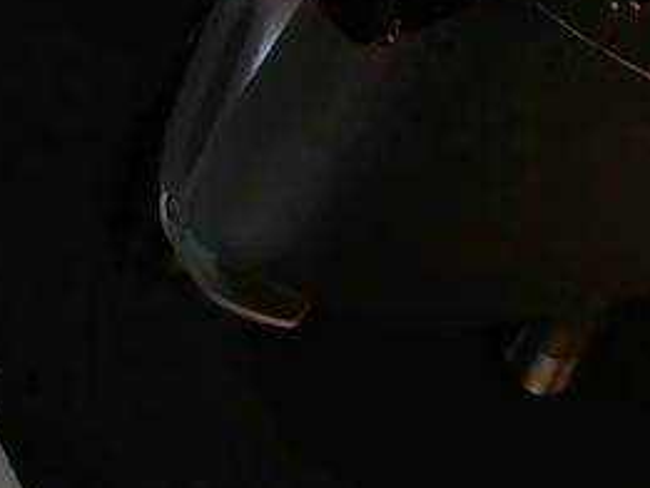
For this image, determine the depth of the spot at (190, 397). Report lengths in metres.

Depth: 0.587 m.

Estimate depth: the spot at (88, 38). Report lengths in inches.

The camera is 22.7 in from the spot at (88, 38).

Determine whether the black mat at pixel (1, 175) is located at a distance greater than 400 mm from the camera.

Yes

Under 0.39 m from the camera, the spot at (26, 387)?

No

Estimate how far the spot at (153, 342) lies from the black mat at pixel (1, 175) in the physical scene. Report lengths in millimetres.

131 mm or so.

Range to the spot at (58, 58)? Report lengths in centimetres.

The depth is 57.4 cm.

